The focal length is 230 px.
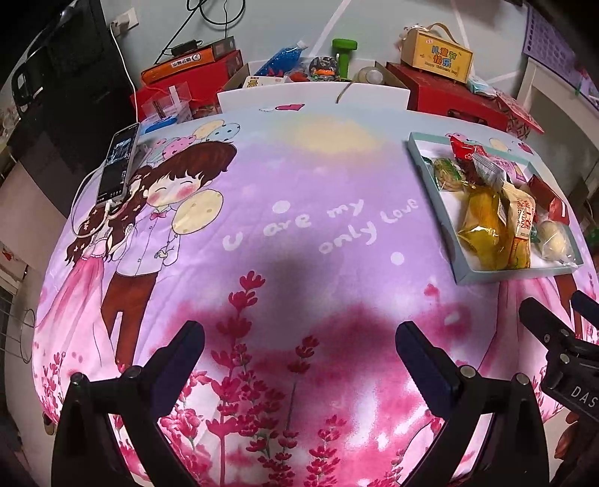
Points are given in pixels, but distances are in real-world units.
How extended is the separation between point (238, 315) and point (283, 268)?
5.7cm

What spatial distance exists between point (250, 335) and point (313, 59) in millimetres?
706

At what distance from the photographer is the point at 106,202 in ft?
0.881

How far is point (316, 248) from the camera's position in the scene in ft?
0.698

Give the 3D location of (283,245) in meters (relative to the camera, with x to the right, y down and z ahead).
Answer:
(-0.014, -0.011, 0.216)

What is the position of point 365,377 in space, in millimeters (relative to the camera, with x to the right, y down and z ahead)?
(52, 91, 154)

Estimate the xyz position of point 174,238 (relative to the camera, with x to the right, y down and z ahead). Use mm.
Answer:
(-137, -22, 229)

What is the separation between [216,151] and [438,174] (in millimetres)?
309

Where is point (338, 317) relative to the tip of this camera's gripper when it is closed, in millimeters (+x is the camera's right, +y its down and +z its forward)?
(33, 14, 49)

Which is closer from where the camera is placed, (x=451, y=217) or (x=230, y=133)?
(x=451, y=217)

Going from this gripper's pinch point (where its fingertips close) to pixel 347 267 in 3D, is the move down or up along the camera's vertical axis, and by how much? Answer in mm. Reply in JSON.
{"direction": "up", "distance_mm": 26}

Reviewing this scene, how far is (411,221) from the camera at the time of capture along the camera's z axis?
22.2cm

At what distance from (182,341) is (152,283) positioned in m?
0.160

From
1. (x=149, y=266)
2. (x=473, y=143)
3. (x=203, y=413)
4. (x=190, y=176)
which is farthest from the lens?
(x=473, y=143)

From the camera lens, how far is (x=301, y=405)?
147 millimetres

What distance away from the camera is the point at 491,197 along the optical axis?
0.178 metres

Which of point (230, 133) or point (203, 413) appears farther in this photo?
point (230, 133)

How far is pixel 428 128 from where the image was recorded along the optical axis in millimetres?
326

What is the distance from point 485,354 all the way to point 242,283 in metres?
0.238

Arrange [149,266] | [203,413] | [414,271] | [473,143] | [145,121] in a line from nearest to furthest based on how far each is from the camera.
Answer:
[203,413], [414,271], [149,266], [473,143], [145,121]

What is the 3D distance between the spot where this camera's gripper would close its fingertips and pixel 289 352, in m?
0.054

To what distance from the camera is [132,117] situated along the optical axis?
42.1 cm

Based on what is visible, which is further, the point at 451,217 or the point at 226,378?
the point at 451,217

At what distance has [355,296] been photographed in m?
0.187

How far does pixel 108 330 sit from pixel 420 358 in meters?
0.280

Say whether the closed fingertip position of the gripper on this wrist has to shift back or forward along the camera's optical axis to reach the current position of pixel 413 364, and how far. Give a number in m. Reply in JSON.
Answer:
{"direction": "back", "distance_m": 0.047}

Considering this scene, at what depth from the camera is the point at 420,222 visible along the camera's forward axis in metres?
0.221
